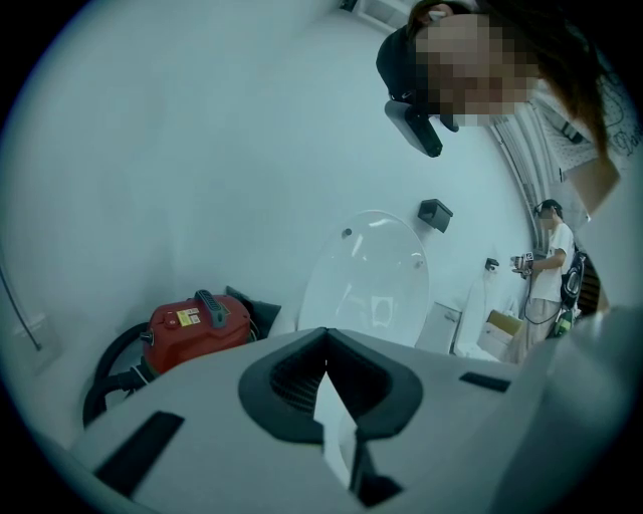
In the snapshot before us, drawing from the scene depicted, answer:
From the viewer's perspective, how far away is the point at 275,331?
0.318m

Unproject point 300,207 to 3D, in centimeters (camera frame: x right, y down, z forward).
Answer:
(-9.4, -20.6, 61.2)

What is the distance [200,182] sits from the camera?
1.615 ft

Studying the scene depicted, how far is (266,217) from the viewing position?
589 millimetres

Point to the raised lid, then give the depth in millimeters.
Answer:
[367, 276], 348 millimeters

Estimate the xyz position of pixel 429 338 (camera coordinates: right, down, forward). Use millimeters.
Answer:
(596, 464, 688)

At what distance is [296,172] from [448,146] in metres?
1.040

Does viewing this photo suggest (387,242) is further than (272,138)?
No

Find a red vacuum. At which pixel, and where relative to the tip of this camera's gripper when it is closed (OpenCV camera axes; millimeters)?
(191, 324), offset (-322, 110, 166)

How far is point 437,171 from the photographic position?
72.4 cm

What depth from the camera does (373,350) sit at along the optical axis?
7.4 centimetres

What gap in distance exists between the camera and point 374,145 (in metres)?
0.620

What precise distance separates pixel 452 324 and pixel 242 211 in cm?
112.7

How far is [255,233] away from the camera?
0.591 m

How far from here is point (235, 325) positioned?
0.341 metres

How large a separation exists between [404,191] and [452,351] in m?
0.889

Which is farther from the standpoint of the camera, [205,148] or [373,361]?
[205,148]

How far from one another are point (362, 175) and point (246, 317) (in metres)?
0.724

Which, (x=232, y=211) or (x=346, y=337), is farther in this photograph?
(x=232, y=211)
